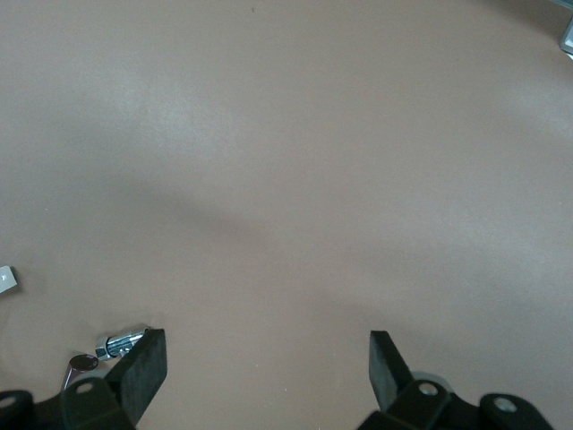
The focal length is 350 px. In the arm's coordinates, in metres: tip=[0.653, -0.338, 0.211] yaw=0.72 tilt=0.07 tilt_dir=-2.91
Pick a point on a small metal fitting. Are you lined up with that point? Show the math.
Small metal fitting: at (112, 347)
Going straight down, the gripper lands at: (292, 264)
Gap right in the picture: about -0.200 m
Gap up in the picture: about -0.088 m
Picture right, in the arm's axes = (cos(yaw), sin(yaw)) = (cos(0.72), sin(0.72)) = (0.752, 0.659)
Picture up, in the arm's axes = (-sin(yaw), cos(yaw)) = (-0.659, 0.752)
Move = gap right * picture right + gap up * picture up = -0.200 * (0.752, 0.659) + (-0.088) * (-0.659, 0.752) = (-0.092, -0.198) m
New position = tip + move = (0.653, -0.338) + (-0.092, -0.198) = (0.561, -0.536) m
Length of the move = sqrt((-0.092)^2 + (-0.198)^2) = 0.218 m
Lined up (within 0.02 m)? 0.218 >= 0.02, so no
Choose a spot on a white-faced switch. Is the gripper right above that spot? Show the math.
White-faced switch: at (6, 277)
Going straight down, the gripper lands at: (292, 264)
Gap right in the picture: about -0.330 m
Gap up in the picture: about -0.011 m
Picture right, in the arm's axes = (cos(yaw), sin(yaw)) = (cos(0.72), sin(0.72)) = (0.752, 0.659)
Picture up, in the arm's axes = (-sin(yaw), cos(yaw)) = (-0.659, 0.752)
Move = gap right * picture right + gap up * picture up = -0.330 * (0.752, 0.659) + (-0.011) * (-0.659, 0.752) = (-0.241, -0.226) m
New position = tip + move = (0.653, -0.338) + (-0.241, -0.226) = (0.412, -0.564) m
Length of the move = sqrt((-0.241)^2 + (-0.226)^2) = 0.330 m
Lined up (within 0.02 m)? 0.330 >= 0.02, so no
